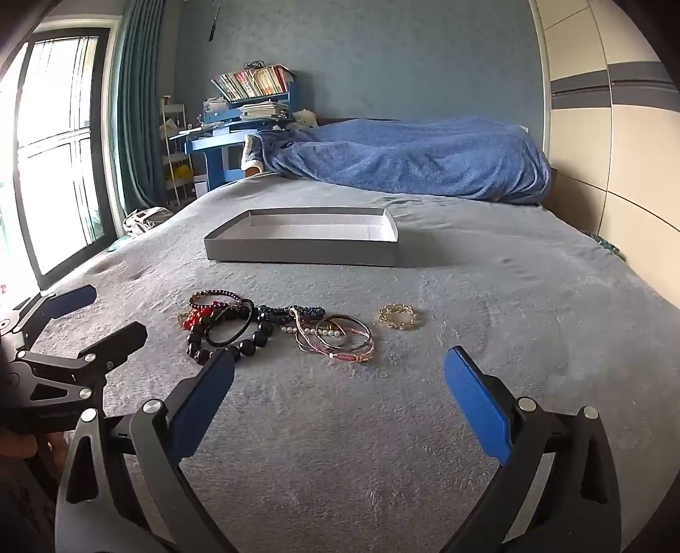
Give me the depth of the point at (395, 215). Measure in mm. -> 602 mm
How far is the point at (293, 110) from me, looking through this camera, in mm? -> 1556 mm
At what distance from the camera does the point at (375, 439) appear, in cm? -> 14.2 cm
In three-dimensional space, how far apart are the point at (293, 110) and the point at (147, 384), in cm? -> 189.6 cm
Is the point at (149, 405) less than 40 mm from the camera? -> nope
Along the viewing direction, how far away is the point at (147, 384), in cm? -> 16.4 cm
